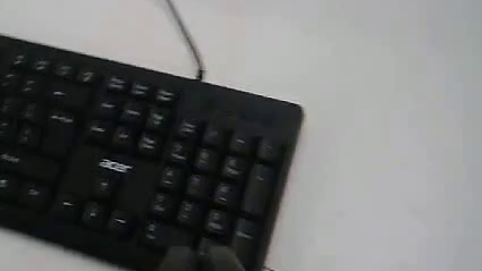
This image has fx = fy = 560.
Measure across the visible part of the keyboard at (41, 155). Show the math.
Physical span ≈ 14.3 cm
Opposite edges: (24, 232), (66, 51)
Span in pixels = √((66 - 24)² + (232 - 51)²) = 186 px
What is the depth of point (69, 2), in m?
0.482
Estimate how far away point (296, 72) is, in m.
0.423
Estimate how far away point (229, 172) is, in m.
0.371
